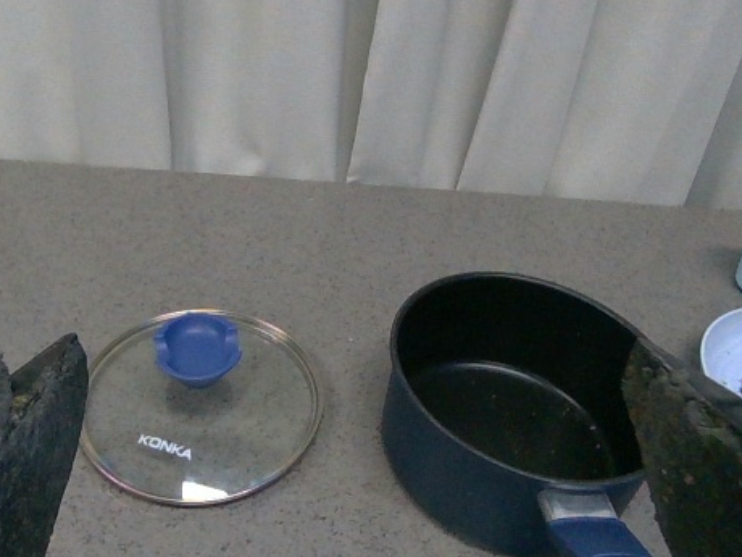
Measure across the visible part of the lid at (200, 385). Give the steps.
Real size ~ 12.3 cm
Edge pixels: (200, 310), (200, 504)
Size in the image = 504 - 310 = 194 px
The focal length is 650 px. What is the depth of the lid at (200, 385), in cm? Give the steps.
Depth = focal length * real size / size in the image = 650 * 12.3 / 194 = 41.2 cm
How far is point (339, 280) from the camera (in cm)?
57.5
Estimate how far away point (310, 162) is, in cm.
70.6
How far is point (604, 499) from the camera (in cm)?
31.4
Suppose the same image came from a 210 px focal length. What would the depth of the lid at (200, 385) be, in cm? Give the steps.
Depth = focal length * real size / size in the image = 210 * 12.3 / 194 = 13.3 cm
